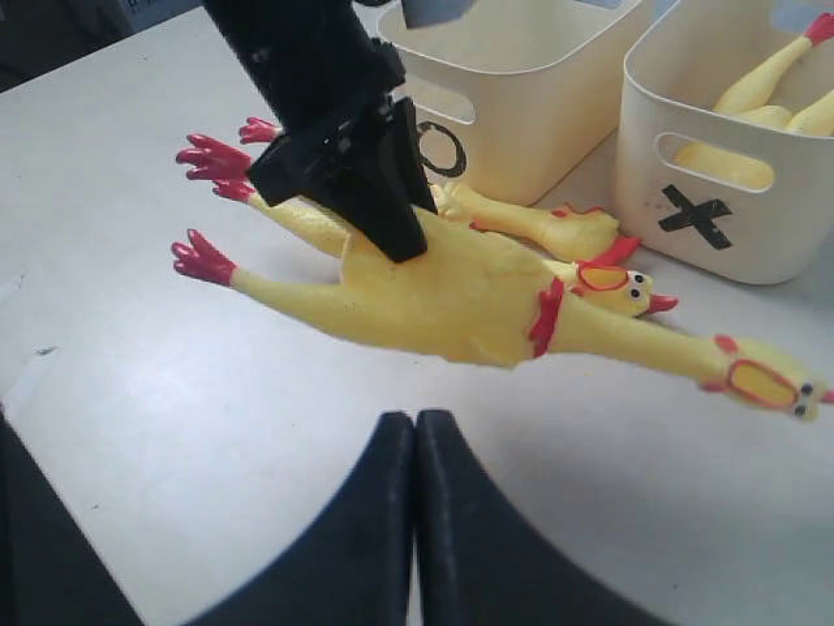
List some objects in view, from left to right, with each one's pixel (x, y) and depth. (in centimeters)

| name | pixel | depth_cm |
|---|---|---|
| beige plastic bin | [510, 97] | 48.5 |
| beige plastic bin | [680, 67] | 56.3 |

